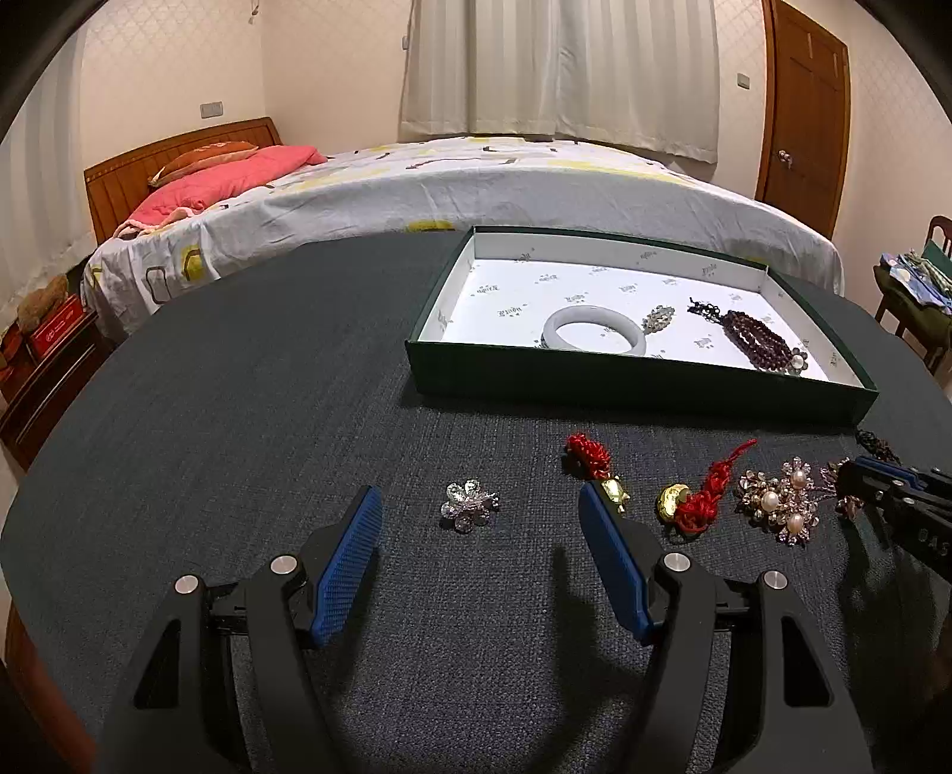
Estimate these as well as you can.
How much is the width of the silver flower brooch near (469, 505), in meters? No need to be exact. 0.02 m
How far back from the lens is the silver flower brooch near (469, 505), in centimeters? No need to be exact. 14 cm
